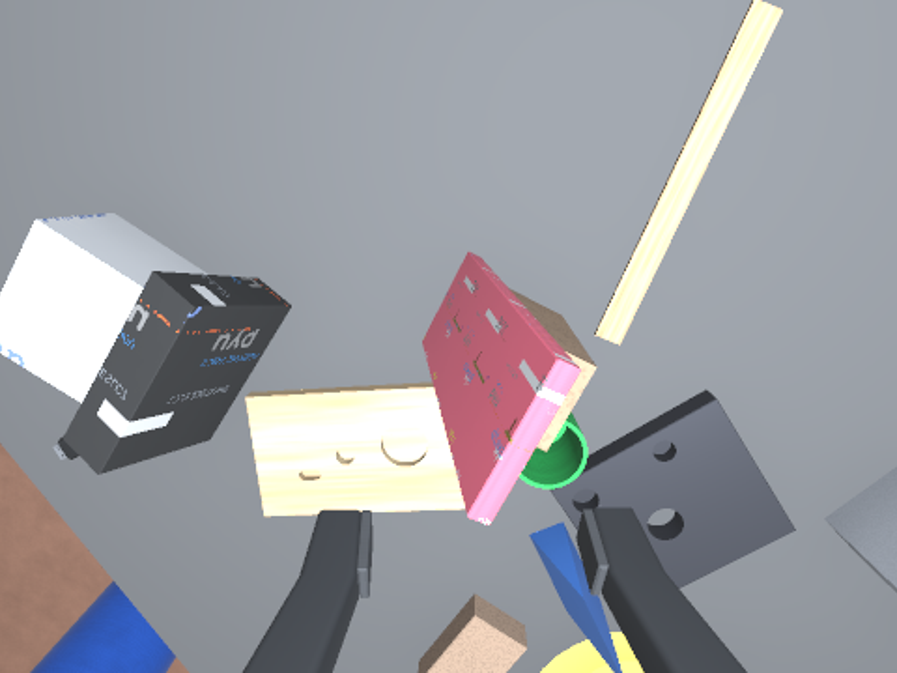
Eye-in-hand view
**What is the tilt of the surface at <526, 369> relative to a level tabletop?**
79 degrees

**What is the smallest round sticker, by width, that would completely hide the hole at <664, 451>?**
0.5 inches

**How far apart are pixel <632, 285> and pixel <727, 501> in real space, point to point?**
5.2 inches

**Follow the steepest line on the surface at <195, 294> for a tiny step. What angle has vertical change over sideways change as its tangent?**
89 degrees

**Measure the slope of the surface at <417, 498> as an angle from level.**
0 degrees

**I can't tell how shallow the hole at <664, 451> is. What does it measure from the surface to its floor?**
0.4 inches

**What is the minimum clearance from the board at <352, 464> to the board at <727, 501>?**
1.6 inches

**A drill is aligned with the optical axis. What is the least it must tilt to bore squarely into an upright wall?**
76 degrees

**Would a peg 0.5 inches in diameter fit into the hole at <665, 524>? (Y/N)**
Y

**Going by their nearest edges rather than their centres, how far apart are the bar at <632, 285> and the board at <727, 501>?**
1.9 inches

